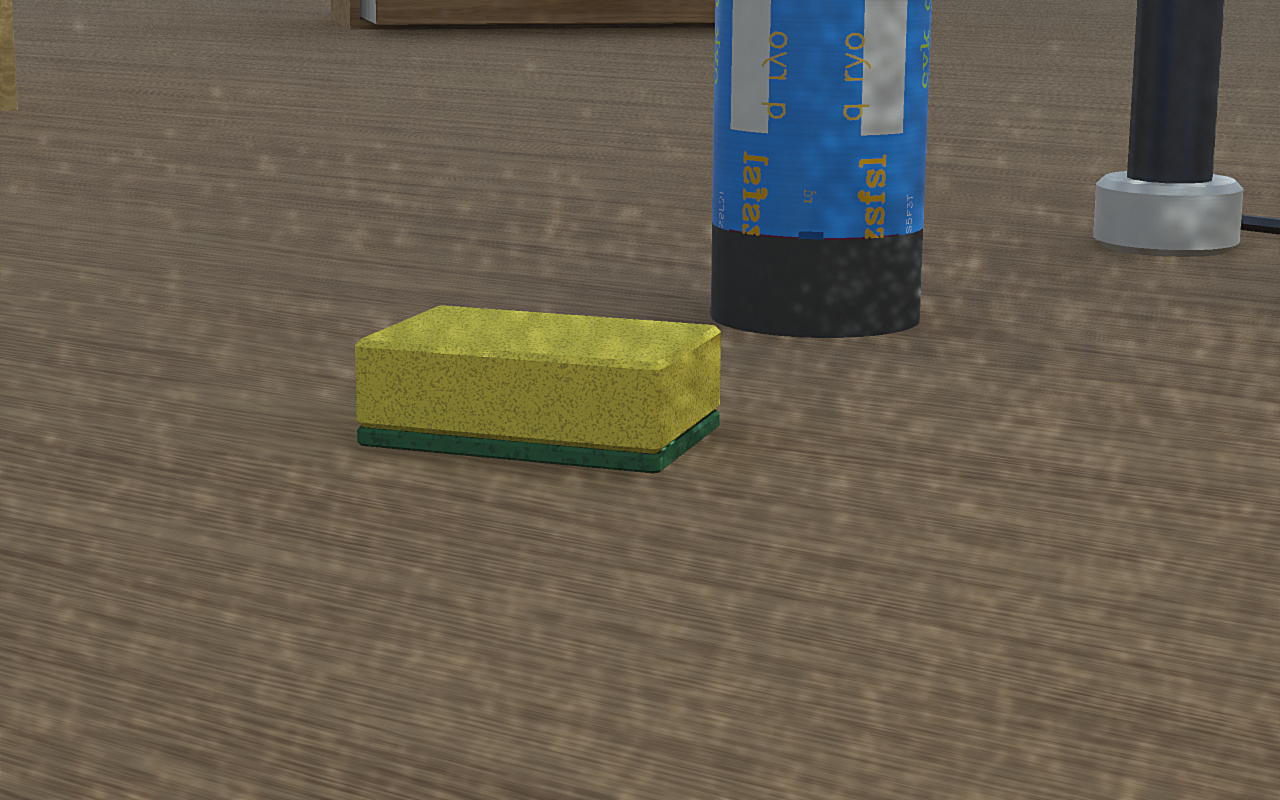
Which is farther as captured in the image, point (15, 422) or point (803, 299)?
point (803, 299)

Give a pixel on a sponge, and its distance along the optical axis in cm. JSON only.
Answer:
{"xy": [539, 387], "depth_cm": 68.1}

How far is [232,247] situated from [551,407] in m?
0.456

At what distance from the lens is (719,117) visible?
2.935ft

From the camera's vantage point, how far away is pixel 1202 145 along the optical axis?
1.092m

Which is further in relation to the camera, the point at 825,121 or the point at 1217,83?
the point at 1217,83

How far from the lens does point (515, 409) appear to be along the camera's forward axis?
68.5cm

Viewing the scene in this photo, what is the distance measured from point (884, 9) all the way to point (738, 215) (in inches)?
3.95

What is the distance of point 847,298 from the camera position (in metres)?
0.881

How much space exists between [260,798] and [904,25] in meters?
0.522

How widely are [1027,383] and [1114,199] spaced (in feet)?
1.058

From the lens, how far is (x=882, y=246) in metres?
0.882

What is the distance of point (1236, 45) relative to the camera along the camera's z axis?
2.641 metres

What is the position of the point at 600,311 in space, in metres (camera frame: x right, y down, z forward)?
(-0.017, -0.038, 0.936)

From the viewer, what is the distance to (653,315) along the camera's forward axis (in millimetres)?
928

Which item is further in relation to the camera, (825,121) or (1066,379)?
(825,121)

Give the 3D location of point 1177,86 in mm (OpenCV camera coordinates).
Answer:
(265, -155, 1083)

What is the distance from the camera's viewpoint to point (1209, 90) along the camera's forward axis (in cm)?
108.7
